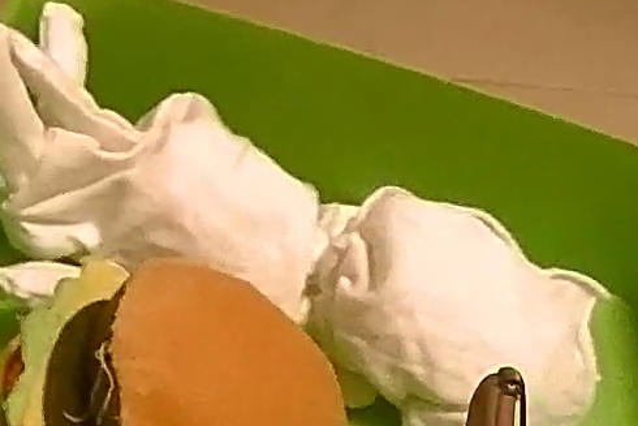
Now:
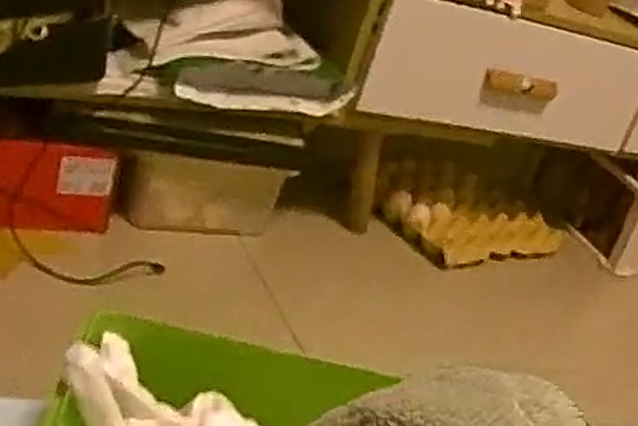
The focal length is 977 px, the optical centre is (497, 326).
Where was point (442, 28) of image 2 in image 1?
out of view
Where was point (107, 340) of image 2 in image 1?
[48, 13]
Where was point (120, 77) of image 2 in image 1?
out of view
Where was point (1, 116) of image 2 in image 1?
out of view
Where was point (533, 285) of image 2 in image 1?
out of view
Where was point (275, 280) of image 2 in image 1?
out of view
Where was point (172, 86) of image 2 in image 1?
out of view
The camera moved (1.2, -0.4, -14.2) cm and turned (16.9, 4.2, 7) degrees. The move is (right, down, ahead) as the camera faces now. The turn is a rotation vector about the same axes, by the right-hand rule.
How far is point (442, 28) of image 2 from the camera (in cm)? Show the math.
Match in image 1: out of view, so can't triangulate
Estimated depth ≈ 121.1 cm
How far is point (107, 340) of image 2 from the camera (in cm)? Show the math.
Match in image 1: (48, 13)
Lens distortion: too large to triangulate
Estimated depth ≈ 40.1 cm
